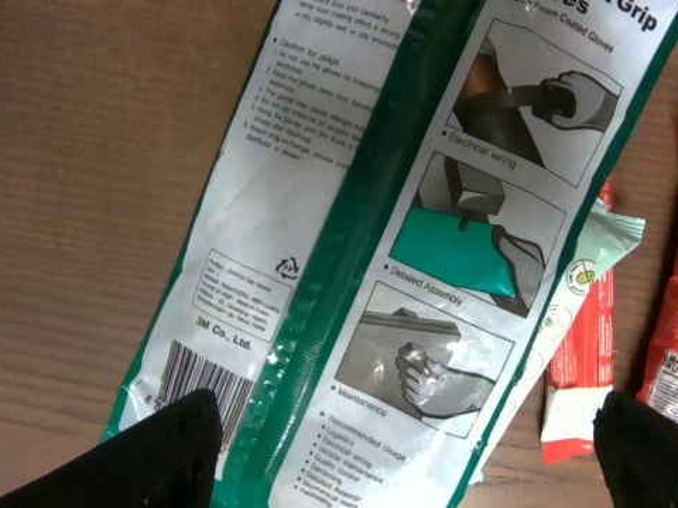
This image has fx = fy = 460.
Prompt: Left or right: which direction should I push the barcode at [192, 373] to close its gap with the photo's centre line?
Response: right

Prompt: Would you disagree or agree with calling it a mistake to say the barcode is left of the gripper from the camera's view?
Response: disagree

